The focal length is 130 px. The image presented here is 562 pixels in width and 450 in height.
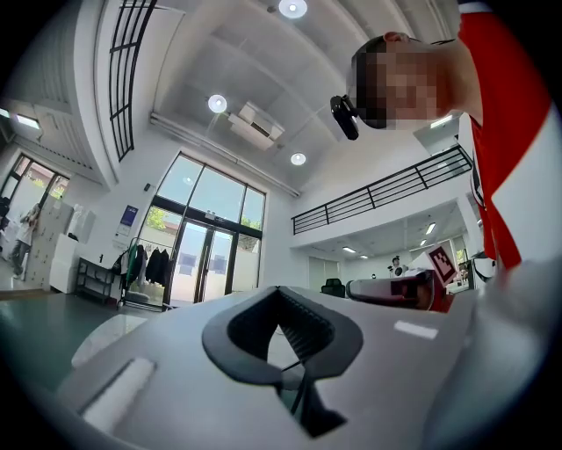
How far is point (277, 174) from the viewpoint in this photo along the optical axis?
5.749 m

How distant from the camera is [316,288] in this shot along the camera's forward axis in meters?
5.636

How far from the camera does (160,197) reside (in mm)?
2780

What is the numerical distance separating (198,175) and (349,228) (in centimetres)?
500.4

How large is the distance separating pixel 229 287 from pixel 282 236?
264.6cm

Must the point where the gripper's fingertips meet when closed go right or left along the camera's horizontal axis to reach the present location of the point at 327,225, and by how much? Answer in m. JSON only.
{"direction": "right", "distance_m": 1.669}

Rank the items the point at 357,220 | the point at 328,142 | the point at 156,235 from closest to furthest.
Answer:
the point at 156,235, the point at 357,220, the point at 328,142

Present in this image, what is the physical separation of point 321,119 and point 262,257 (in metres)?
5.466

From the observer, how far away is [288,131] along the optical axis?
4443 millimetres

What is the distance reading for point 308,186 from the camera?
5692 mm

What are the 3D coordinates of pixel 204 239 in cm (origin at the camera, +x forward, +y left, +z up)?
(343.9, 208.9, -47.8)

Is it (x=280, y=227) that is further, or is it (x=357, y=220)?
(x=280, y=227)

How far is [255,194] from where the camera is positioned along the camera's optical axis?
5.280 meters

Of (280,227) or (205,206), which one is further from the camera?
(280,227)

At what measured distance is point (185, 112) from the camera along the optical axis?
3.243 metres

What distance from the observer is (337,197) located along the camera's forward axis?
442.0cm

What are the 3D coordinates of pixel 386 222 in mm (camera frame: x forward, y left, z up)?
(2920, -2863, -6)

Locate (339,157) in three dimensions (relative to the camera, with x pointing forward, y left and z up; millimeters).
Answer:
(4801, -2491, 2646)

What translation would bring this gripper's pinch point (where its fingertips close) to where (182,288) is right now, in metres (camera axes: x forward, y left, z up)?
(2.544, 2.383, -1.587)

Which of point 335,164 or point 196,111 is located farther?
point 335,164

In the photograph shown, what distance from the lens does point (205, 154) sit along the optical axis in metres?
3.790

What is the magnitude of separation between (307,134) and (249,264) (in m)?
5.249

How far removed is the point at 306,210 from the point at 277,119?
12.055 feet

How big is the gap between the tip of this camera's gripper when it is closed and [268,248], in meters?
4.516

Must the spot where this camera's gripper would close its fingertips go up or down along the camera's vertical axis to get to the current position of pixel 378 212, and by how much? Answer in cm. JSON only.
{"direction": "up", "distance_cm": 34.2}

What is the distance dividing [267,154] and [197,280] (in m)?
5.272

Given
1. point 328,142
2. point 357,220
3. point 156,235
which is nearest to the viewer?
point 156,235
